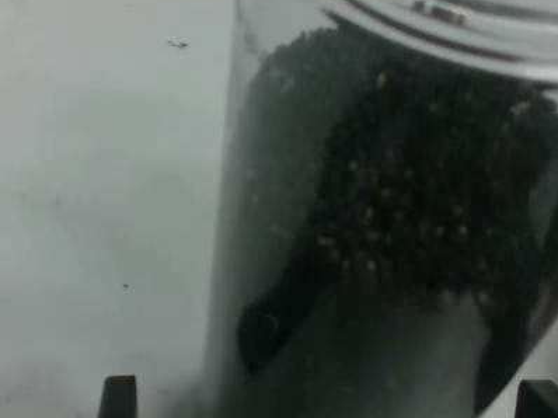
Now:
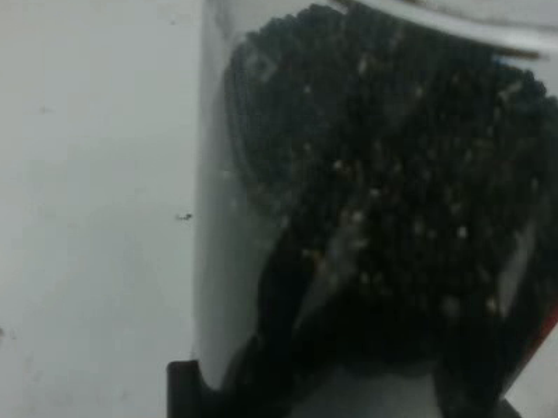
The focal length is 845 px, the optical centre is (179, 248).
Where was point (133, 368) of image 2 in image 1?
[75, 177]
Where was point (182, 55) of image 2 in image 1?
out of view
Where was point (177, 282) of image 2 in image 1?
[152, 105]
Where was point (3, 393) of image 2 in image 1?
out of view
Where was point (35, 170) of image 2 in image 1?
out of view
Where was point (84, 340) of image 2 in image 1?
[24, 135]
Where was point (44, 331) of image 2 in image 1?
out of view
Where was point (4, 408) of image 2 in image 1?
out of view
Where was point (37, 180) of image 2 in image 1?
out of view
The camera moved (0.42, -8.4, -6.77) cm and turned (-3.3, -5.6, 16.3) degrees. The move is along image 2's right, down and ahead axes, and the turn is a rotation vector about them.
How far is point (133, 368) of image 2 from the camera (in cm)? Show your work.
Same point in image 1: (75, 177)
Lens distortion: small
Without the rotation = (75, 177) rotated by (3.3, 5.6, -16.3) degrees = (134, 150)
Shift in y = 150 - 368 = -218 px
Pixels from centre = 150 - 248 = -98 px
Depth = (focal length * move down - pixels from centre * move ahead) / shift = (845 * (-8.4) - (-98) * (-6.77)) / (-218) = (-7098 - 663.46) / (-218) = -7761.46 / (-218) = 35.6 cm
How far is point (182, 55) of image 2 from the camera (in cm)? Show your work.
Same point in image 1: out of view, so can't triangulate
Depth ~ 44.3 cm
